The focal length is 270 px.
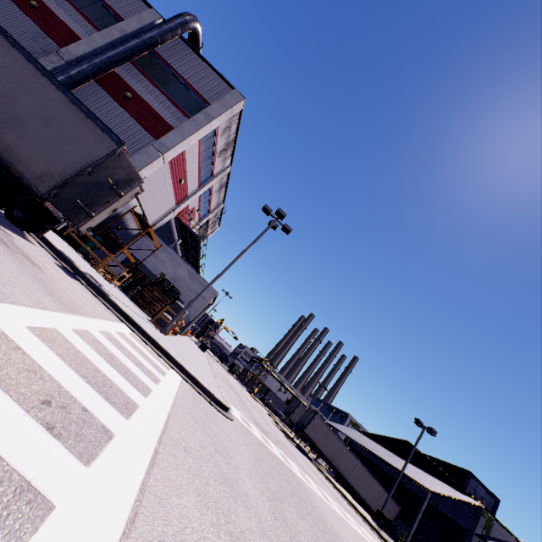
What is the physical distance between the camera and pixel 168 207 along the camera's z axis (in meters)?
23.4

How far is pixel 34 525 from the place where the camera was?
162 centimetres

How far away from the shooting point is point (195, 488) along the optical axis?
3.61 m

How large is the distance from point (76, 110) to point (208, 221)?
28.0 meters

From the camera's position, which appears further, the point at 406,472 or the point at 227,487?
the point at 406,472

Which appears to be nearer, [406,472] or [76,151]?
[76,151]

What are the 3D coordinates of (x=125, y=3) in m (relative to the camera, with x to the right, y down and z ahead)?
(-10.10, -18.58, 18.84)

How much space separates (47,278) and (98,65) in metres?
15.3

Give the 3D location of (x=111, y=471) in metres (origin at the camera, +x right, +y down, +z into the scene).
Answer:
(-1.51, 1.90, 2.57)

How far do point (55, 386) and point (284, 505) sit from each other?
6038mm

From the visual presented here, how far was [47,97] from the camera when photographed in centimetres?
811

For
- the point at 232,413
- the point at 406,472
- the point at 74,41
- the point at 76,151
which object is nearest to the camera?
the point at 76,151

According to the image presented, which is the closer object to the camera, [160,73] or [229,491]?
[229,491]

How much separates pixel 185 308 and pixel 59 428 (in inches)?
509

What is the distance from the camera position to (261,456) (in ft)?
30.6

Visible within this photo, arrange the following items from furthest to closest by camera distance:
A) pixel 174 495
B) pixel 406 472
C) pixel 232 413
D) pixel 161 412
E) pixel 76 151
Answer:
1. pixel 406 472
2. pixel 232 413
3. pixel 76 151
4. pixel 161 412
5. pixel 174 495

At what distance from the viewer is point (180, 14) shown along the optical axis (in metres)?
17.5

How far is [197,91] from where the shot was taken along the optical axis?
18703 millimetres

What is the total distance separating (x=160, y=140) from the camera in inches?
667

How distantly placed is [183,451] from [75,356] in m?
2.23

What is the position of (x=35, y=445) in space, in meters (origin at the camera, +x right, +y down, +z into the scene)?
(-1.84, 1.36, 2.11)

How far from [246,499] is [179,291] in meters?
17.7

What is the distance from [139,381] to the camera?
218 inches
